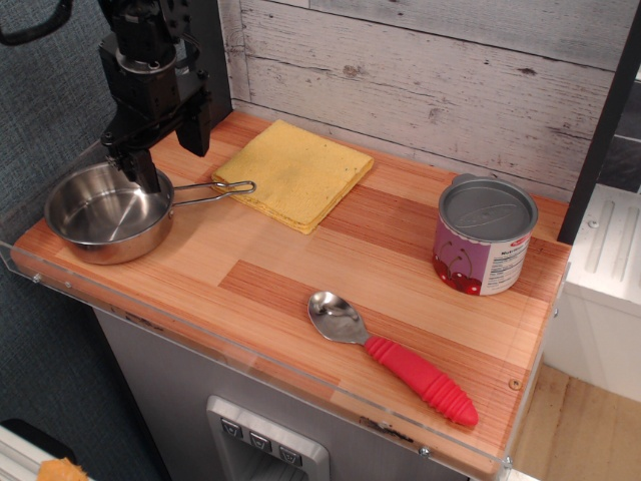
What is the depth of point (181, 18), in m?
0.405
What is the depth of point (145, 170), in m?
0.454
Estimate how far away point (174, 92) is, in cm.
44.0
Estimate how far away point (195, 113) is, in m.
0.473
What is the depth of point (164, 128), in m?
0.463
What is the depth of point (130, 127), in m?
0.432
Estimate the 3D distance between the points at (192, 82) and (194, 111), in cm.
2.2
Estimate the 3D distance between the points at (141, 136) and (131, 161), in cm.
2.2
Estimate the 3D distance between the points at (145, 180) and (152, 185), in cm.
1.2
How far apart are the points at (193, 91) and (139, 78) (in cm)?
5.8
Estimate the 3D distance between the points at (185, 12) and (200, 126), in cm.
9.7
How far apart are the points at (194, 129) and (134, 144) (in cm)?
6.2
